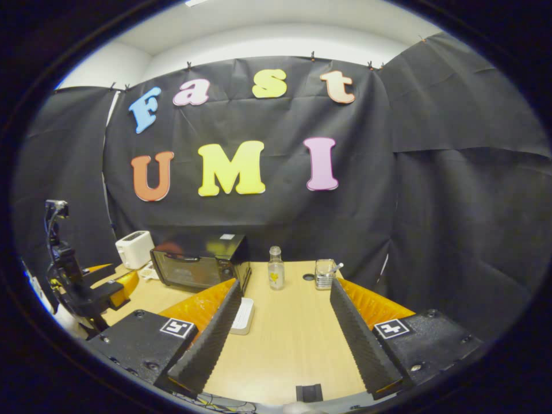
1. How far away does the surface at 154,305 sit from the point where this was shot (centimetres)? Tell me briefly.
Around 47.2 centimetres.
2. Work out how far the surface at 394,256 is from the camera's viewpoint. (in centimetres) Tell me briefly.
Maybe 85.4 centimetres.
3. What depth would a depth sensor at the camera report for the surface at 301,77 (centimetres)? Tell me briefly.
Somewhere near 81.1 centimetres.
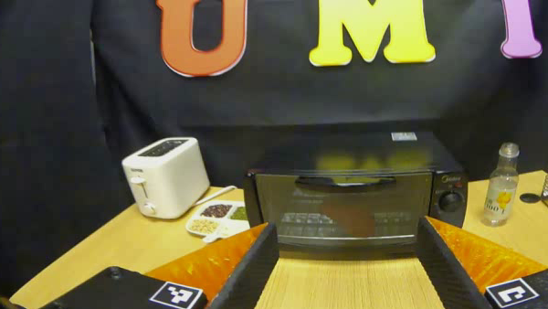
4. How far away does the surface at 364,111 sit from the point where this was shot (centimetres)? Tell me briefly.
Around 68.7 centimetres.
5. Work out how far the surface at 198,10 is from the camera's viewpoint. (in centimetres) Tell me briefly.
Maybe 69.9 centimetres.
6. What depth would a depth sensor at the camera report for the surface at 332,271 (centimetres)? Tell me briefly.
Somewhere near 43.3 centimetres.
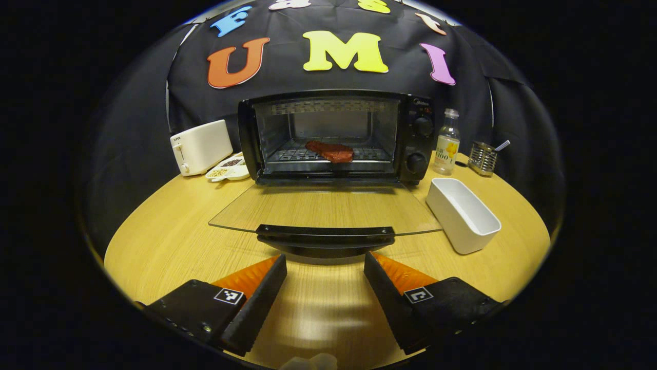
7. How far away does the surface at 360,218 sit from the point where this was shot (centimetres)? Tell me briefly.
Around 22.3 centimetres.
8. Work out how far the surface at 188,214 is from the camera's viewpoint. (in centimetres) Tell me briefly.
Maybe 22.5 centimetres.
9. What depth would a depth sensor at the camera report for the surface at 428,169 (centimetres)? Tell me briefly.
Somewhere near 35.4 centimetres.
